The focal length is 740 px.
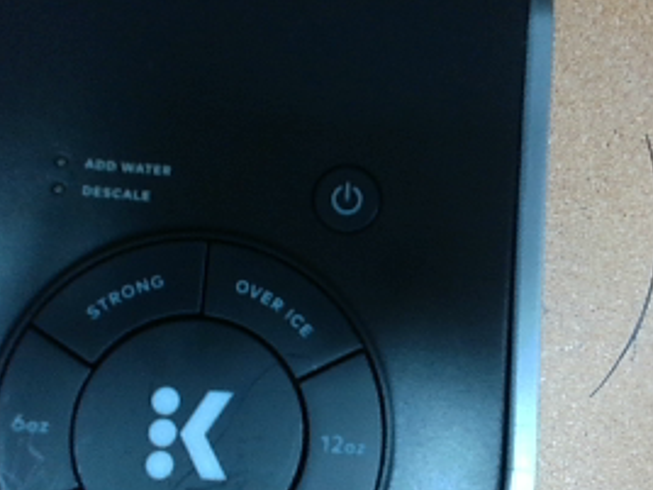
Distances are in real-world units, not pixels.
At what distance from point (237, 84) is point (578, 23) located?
37.7 centimetres

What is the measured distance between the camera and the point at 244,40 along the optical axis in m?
0.13

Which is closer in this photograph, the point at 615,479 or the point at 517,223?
the point at 517,223

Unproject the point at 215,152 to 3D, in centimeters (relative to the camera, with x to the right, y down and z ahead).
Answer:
(-2.0, -1.6, 13.2)

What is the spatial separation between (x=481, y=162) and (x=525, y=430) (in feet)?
0.16

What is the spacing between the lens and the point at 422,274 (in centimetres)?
13.1

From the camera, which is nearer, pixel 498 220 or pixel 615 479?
pixel 498 220

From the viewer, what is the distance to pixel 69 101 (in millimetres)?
132

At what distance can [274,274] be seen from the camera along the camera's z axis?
130 millimetres

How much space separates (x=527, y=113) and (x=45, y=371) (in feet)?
0.31

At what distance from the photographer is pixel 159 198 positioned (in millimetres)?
131

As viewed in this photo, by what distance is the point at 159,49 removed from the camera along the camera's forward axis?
13.3 cm

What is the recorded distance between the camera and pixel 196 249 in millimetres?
129

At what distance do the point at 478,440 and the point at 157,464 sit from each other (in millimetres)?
55

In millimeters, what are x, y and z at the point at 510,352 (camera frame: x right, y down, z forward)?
(32, 19, 131)

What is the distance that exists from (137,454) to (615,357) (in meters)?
0.38

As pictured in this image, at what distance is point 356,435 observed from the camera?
5.04 inches

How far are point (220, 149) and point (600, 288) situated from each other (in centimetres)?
36.4

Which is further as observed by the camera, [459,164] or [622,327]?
[622,327]

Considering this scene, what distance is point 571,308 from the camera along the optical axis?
17.46 inches

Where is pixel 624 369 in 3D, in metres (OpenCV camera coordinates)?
(0.176, 0.073, 0.443)
